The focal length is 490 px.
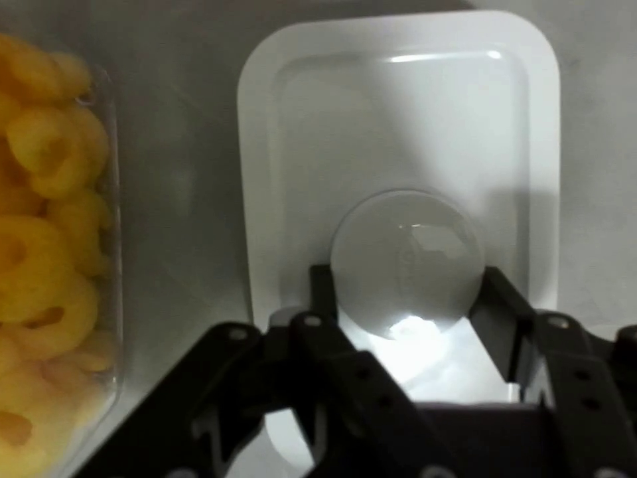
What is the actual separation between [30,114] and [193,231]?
74 millimetres

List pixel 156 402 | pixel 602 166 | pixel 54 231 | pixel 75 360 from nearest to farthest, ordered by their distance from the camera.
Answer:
1. pixel 156 402
2. pixel 54 231
3. pixel 75 360
4. pixel 602 166

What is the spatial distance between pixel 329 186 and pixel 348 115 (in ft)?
0.084

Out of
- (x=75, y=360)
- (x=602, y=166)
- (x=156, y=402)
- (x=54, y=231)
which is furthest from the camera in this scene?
(x=602, y=166)

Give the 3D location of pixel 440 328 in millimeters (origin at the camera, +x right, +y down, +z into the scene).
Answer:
(42, 31, 166)

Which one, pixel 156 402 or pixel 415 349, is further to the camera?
pixel 415 349

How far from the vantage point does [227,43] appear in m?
0.195

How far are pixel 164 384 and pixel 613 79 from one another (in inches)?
8.10

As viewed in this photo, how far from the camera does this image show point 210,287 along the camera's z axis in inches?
8.16

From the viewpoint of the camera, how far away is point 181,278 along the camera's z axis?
207 mm

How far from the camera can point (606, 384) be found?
93mm

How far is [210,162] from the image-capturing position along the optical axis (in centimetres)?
20.0

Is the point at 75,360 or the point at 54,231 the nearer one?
the point at 54,231

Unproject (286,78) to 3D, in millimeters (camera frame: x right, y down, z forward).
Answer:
(-11, -55, 165)

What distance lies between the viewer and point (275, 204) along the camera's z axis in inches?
6.65

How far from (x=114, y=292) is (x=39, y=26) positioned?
0.359 feet

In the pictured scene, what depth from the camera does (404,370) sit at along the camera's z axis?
0.616ft

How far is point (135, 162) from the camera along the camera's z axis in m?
0.200

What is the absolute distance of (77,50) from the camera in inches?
7.63

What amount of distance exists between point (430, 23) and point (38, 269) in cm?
14.8

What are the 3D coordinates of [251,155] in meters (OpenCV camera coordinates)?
(-0.023, -0.028, 0.166)

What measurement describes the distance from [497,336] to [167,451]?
0.103 m
